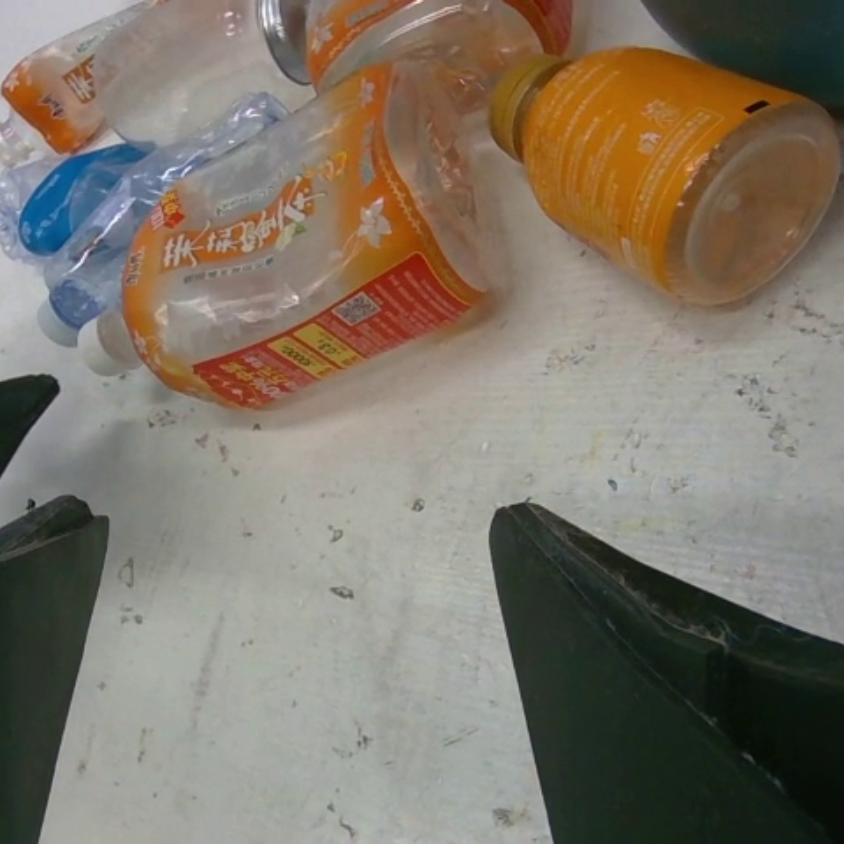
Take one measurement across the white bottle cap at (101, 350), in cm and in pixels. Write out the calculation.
Physical span ~ 2.7 cm
Edges: (81, 330), (122, 371)
Span in the image = sqrt((122 - 81)**2 + (371 - 330)**2) = 58 px
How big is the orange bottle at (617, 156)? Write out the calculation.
Physical span ~ 11.9 cm
Edges: (491, 114), (817, 223)
Span in the image = sqrt((817 - 491)**2 + (223 - 114)**2) = 344 px
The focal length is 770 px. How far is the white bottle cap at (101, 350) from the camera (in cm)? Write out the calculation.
Depth = focal length * physical span / span in the image = 770 * 2.7 / 58 = 35.8 cm
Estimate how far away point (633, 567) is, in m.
0.10
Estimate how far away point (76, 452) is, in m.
0.42
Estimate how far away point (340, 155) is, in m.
0.29
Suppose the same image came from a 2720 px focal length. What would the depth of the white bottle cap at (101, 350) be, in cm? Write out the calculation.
Depth = focal length * physical span / span in the image = 2720 * 2.7 / 58 = 126.6 cm
